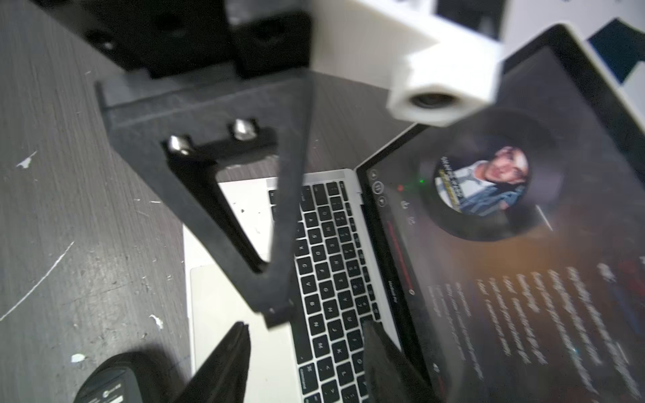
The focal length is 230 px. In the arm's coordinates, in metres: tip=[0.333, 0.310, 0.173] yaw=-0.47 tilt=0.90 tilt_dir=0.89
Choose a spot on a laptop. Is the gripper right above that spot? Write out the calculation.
Laptop: at (473, 241)
Going straight down, the gripper lands at: (272, 318)
Offset right in the image: about 0.155 m
Offset up in the image: about 0.060 m
Image right, in the arm's axes = (cos(yaw), sin(yaw)) = (cos(-0.47), sin(-0.47)) = (0.892, -0.453)
Image up, in the arm's axes = (-sin(yaw), cos(yaw)) = (0.453, 0.892)
Move = offset right * image right + offset up * image up = 0.155 * (0.892, -0.453) + 0.060 * (0.453, 0.892) = (0.165, -0.017) m
Goal = tip + move = (0.333, 0.310) + (0.165, -0.017) = (0.498, 0.293) m
Distance to move = sqrt(0.165^2 + (-0.017)^2) = 0.166 m
Lined up (within 0.02 m)? 0.166 >= 0.02, so no
